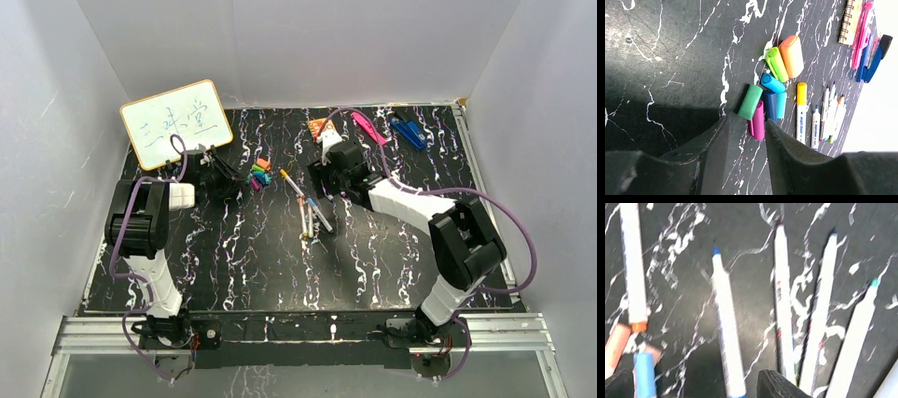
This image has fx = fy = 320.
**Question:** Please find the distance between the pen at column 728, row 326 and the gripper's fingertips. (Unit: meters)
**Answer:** 0.080

